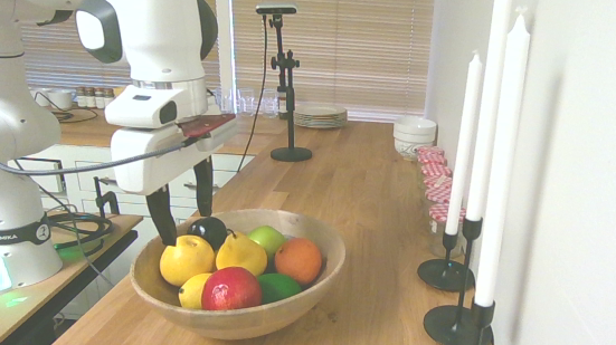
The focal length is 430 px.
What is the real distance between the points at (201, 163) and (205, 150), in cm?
2.6
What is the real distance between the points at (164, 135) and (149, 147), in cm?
3.4
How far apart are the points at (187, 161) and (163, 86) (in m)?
0.109
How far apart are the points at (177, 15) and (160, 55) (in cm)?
5.0
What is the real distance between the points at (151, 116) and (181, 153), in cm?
9.2
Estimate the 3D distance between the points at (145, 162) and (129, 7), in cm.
17.4
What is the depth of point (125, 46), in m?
0.515
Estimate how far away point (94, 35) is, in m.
0.519
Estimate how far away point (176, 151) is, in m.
0.552
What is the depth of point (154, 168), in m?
0.514
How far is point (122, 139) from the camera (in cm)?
48.8
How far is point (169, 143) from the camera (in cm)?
54.0
